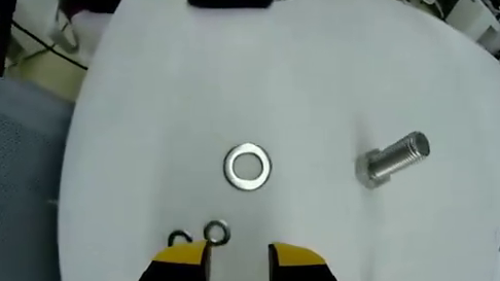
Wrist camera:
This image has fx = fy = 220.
Q1. How wide is the small washer at [246, 185] where the fingers would close on it in centimeters? Just the number.
A1. 3.4

